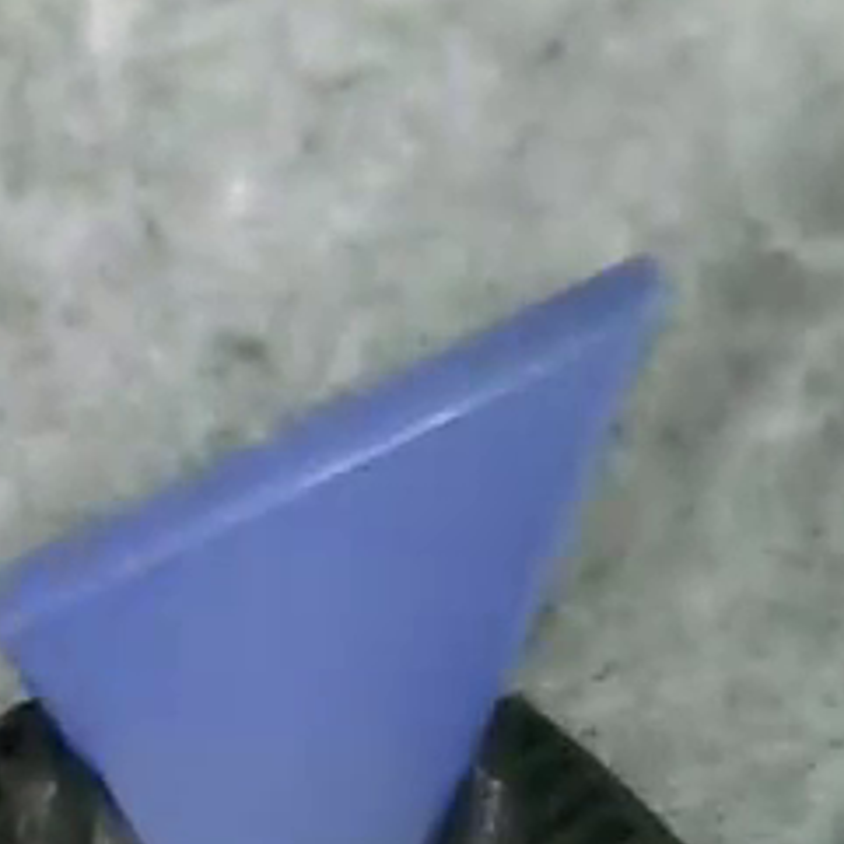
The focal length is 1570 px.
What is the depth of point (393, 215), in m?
0.103
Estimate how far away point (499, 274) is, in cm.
10.5
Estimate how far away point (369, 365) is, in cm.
10.8
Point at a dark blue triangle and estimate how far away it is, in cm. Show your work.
Location: (313, 625)
Edge pixels: (128, 511), (506, 678)
Span in pixels = sqrt((506 - 128)**2 + (678 - 511)**2) = 413 px
Real span ~ 3.1 cm
Depth = focal length * real span / span in pixels = 1570 * 3.1 / 413 = 11.8 cm
